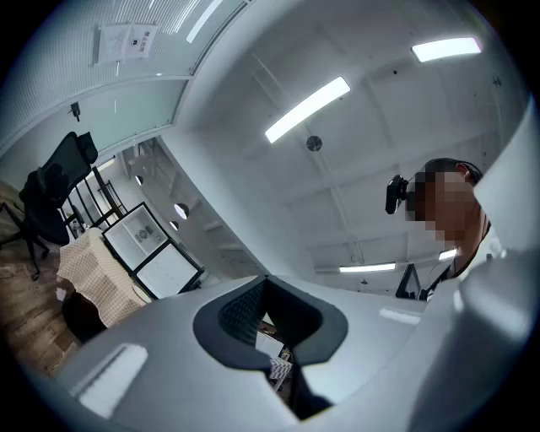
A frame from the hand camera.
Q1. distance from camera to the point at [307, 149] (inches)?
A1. It's about 91.7 in away.

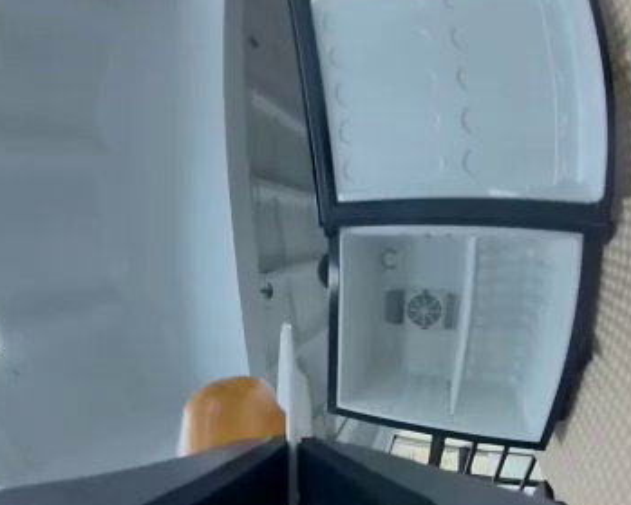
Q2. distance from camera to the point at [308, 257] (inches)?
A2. It's about 205.7 in away.

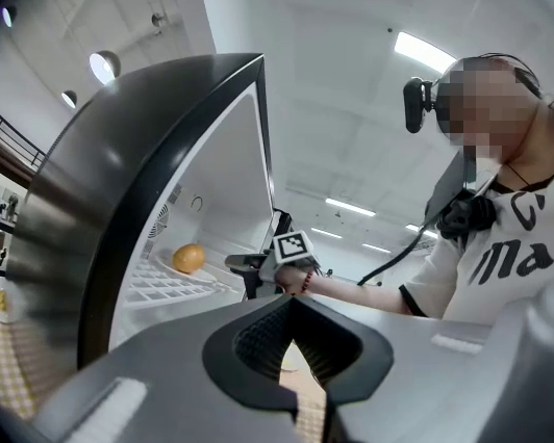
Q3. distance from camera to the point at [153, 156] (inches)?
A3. It's about 2.9 in away.

